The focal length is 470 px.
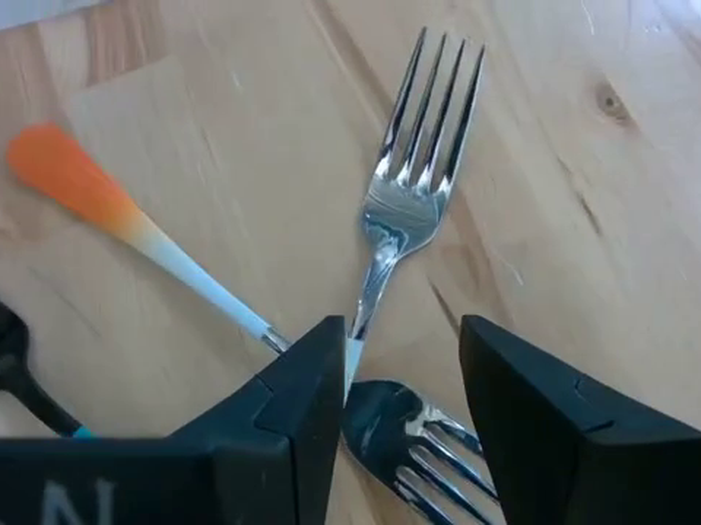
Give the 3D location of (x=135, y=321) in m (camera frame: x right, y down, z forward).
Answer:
(-0.066, 0.018, 0.148)

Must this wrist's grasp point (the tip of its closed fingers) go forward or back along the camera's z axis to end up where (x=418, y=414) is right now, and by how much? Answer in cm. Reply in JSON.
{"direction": "forward", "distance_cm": 2.6}

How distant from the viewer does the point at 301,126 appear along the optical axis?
16.2 centimetres

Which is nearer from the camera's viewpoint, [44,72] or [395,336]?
[395,336]

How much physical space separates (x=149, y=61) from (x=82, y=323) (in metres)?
0.09

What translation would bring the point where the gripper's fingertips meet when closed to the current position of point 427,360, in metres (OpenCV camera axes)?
(0.008, 0.012, 0.031)

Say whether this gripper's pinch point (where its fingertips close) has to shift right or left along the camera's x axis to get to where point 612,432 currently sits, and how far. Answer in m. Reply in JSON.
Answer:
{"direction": "right", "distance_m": 0.018}

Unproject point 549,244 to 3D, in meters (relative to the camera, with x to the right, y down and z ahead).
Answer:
(0.062, -0.006, 0.146)

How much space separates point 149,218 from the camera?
0.513 feet

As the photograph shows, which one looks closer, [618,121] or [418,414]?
[418,414]

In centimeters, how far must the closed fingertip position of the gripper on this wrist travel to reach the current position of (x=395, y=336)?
3.4

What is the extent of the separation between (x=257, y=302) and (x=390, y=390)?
48 millimetres

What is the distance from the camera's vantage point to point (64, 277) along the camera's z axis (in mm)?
153

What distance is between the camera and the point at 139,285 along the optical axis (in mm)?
151

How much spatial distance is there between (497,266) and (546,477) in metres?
0.08

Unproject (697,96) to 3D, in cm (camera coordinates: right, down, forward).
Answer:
(11.8, -5.7, 15.6)

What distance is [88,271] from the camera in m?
0.15

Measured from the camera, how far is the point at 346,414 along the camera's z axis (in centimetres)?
13.6

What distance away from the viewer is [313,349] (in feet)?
0.28

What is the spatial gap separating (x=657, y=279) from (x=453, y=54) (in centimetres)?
10.0

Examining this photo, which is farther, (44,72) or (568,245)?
(44,72)

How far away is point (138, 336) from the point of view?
147 millimetres

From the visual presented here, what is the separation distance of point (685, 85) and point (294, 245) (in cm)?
14.4

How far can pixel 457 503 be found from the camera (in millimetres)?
129

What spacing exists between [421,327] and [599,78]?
107 millimetres
